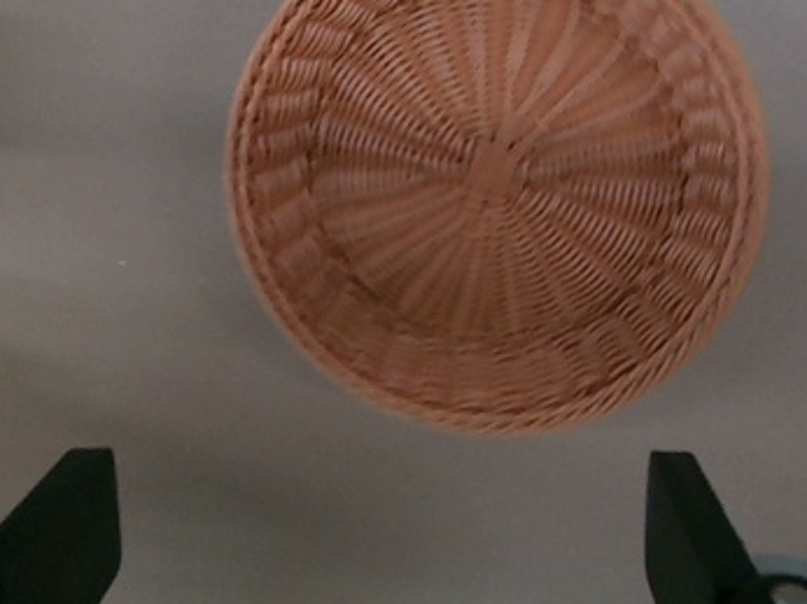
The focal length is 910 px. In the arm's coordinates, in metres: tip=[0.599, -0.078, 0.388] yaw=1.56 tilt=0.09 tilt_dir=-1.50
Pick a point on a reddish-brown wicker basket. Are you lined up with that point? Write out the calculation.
Reddish-brown wicker basket: pixel (500, 138)
Where the gripper would land: (488, 153)
Gap right in the image ≈ 0.007 m
Gap up in the image ≈ 0.008 m
Image right, in the arm's axes = (cos(yaw), sin(yaw)) = (cos(1.56), sin(1.56)) = (0.011, 1.000)
Image up, in the arm's axes = (-sin(yaw), cos(yaw)) = (-1.000, 0.011)
Move = gap right × image right + gap up × image up = 0.007 × (0.011, 1.000) + 0.008 × (-1.000, 0.011) = (-0.008, 0.007) m
New position = tip + move = (0.599, -0.078) + (-0.008, 0.007) = (0.591, -0.071) m
Distance to move = √((-0.008)² + 0.007²) = 0.011 m
Lined up (within 0.02 m)? 0.011 < 0.02, so yes
